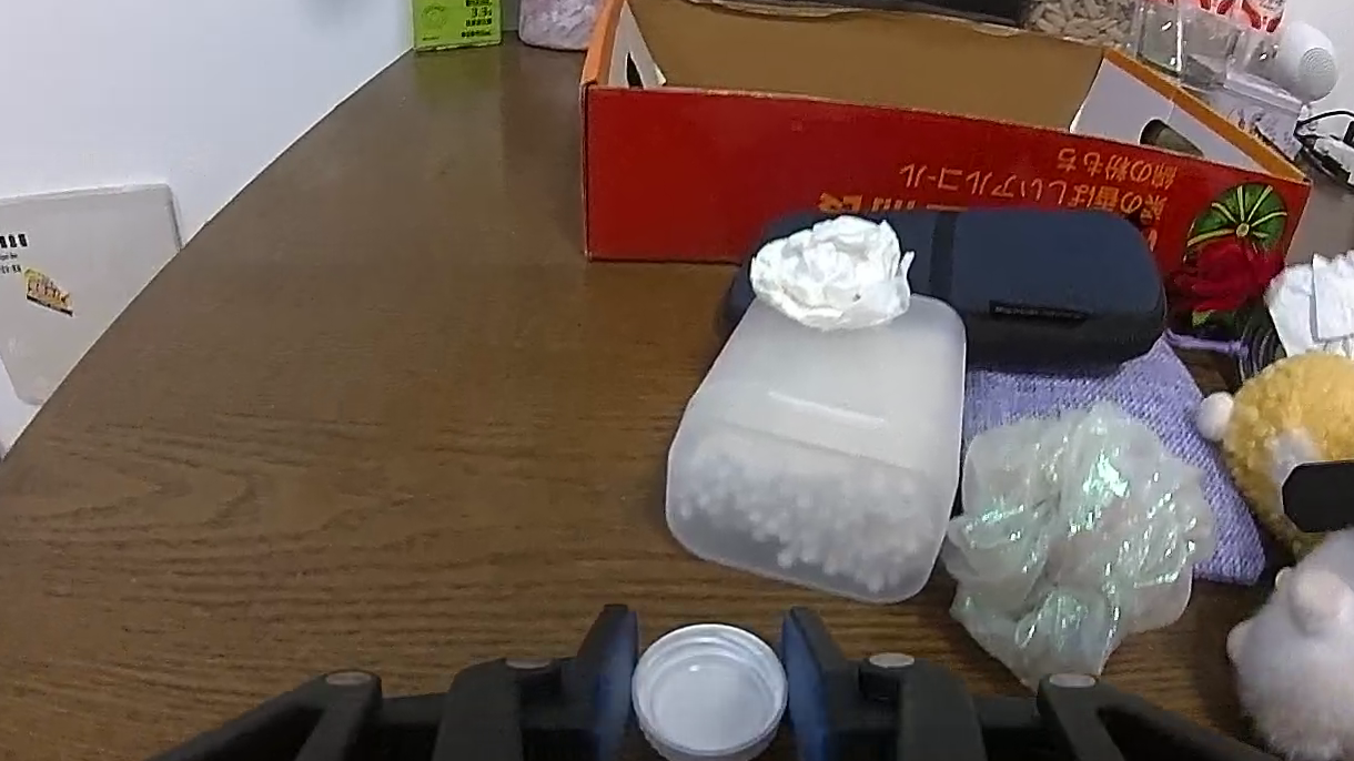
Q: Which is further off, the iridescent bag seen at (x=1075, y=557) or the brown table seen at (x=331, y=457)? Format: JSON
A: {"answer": "brown table"}
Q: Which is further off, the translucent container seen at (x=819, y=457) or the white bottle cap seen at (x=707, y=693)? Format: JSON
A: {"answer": "translucent container"}
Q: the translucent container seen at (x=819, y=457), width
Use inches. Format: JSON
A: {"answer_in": 2.5}
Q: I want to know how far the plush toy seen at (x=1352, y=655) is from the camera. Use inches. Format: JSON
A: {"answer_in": 5.5}
